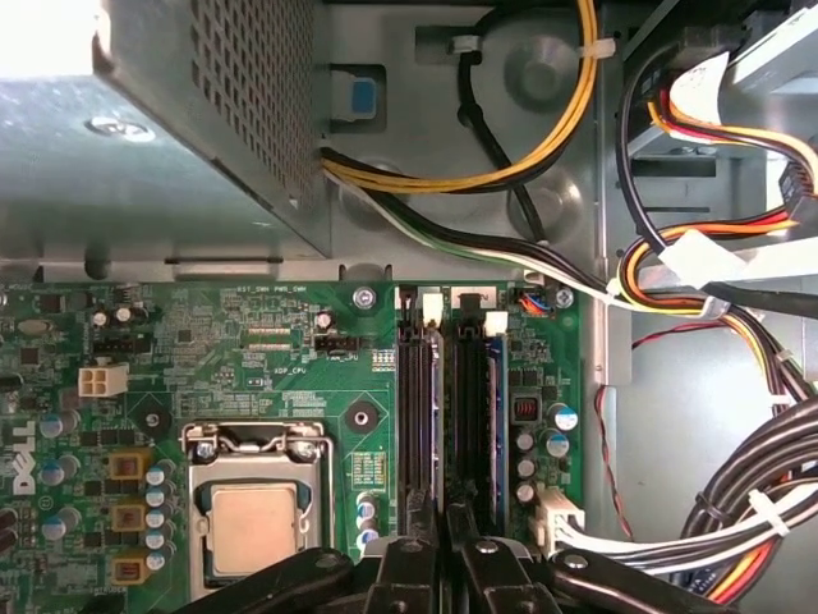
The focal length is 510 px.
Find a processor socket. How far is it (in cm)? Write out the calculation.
Pixel: (251, 523)
Edge pixels: (189, 511), (322, 503)
Size in pixels = √((322 − 189)² + (511 − 503)²) = 133 px
Actual size ≈ 4.6 cm
Distance from the camera = focal length × actual size / size in pixels = 510 × 4.6 / 133 = 17.6 cm
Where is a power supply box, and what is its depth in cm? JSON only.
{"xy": [168, 115], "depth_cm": 5.4}
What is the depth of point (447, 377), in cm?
17.2
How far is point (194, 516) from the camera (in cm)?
17.6
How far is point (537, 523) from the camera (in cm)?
16.9
